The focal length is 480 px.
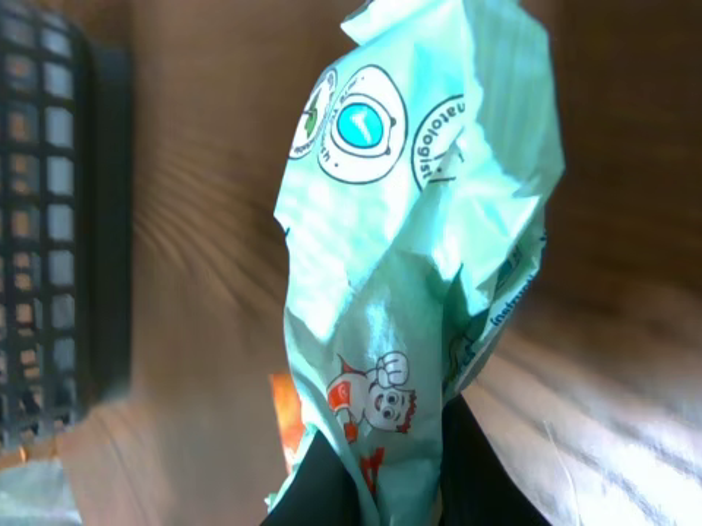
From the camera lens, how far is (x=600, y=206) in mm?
114

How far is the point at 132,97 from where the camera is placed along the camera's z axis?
397 mm

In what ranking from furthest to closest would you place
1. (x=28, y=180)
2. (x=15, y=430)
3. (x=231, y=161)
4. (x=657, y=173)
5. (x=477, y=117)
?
(x=15, y=430), (x=28, y=180), (x=231, y=161), (x=657, y=173), (x=477, y=117)

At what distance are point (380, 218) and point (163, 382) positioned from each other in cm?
35.4

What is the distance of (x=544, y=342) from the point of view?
12.8 cm

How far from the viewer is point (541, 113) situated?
0.229 ft

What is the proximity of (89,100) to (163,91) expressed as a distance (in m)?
0.074

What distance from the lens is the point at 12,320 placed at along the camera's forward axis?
0.368m

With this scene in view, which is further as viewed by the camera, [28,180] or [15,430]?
[15,430]

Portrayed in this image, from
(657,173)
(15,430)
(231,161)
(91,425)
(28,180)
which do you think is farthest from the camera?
(91,425)

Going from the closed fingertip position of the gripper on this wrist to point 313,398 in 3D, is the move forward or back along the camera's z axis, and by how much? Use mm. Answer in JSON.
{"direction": "back", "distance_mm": 22}

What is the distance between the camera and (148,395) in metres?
0.409

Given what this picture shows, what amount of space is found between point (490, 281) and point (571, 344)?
6.5 centimetres

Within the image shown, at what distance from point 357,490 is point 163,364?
1.147ft

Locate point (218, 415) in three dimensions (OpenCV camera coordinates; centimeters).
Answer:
(-8.1, 9.5, 30.0)

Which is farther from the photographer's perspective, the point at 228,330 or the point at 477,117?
the point at 228,330

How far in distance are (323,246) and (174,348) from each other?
1.017ft

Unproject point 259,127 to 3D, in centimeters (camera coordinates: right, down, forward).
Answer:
(-4.5, -6.8, 24.2)

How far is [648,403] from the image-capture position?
4.23 inches

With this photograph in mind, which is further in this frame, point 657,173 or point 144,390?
point 144,390

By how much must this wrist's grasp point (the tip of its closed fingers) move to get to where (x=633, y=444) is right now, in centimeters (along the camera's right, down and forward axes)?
(6.2, 1.0, 1.6)

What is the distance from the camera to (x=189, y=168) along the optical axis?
0.315m

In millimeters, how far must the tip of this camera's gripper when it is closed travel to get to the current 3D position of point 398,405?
29

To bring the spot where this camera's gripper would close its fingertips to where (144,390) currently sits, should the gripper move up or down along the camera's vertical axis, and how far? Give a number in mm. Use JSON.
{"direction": "down", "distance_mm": 75}

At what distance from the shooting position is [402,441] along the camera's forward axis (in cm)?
6.8

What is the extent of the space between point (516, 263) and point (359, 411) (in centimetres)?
3.5

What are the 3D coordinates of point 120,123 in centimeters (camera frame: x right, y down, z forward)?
(-18.5, -11.3, 39.5)
